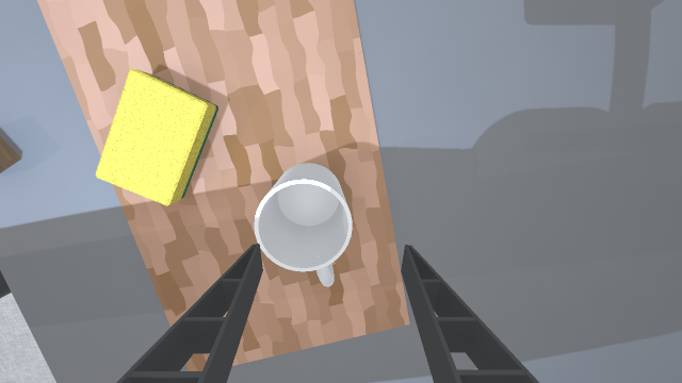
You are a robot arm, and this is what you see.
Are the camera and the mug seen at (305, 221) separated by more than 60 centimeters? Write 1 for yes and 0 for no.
0
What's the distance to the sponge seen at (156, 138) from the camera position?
24.9 centimeters
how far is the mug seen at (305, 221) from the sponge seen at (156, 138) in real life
16.0 centimeters
